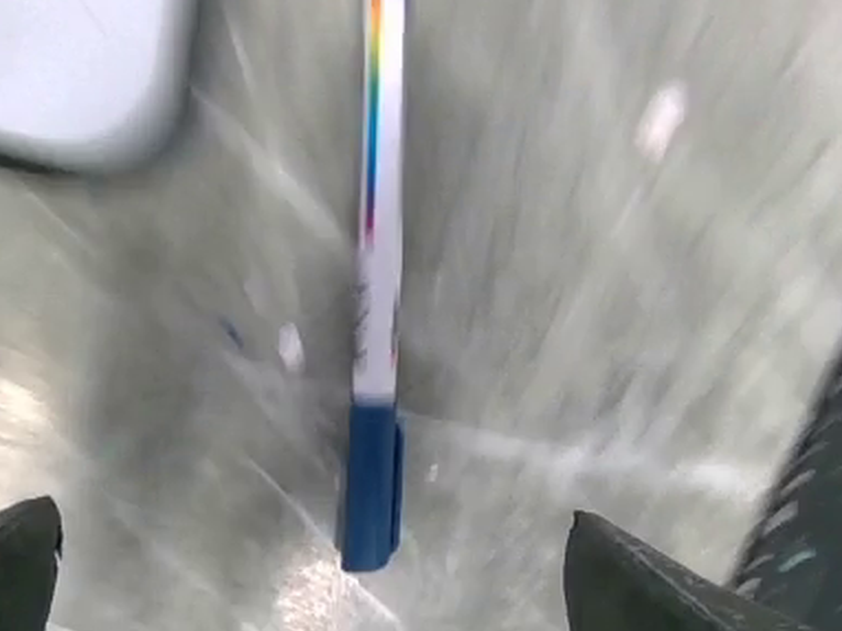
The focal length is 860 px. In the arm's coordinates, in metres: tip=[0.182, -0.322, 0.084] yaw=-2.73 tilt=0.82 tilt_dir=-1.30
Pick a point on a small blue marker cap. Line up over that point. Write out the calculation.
Small blue marker cap: at (372, 506)
Spot straight below the gripper: (286, 481)
Offset right in the image ≈ 0.020 m
Offset up in the image ≈ -0.006 m
Image right, in the arm's axes = (cos(yaw), sin(yaw)) = (cos(-2.73), sin(-2.73)) = (-0.916, -0.400)
Image up, in the arm's axes = (-sin(yaw), cos(yaw)) = (0.400, -0.916)
Move = offset right × image right + offset up × image up = 0.020 × (-0.916, -0.400) + (-0.006) × (0.400, -0.916) = (-0.021, -0.003) m
New position = tip + move = (0.182, -0.322) + (-0.021, -0.003) = (0.161, -0.325) m
Length of the move = √((-0.021)² + (-0.003)²) = 0.021 m
Lined up before moving (within 0.02 m)? 0.021 ≥ 0.02, so no
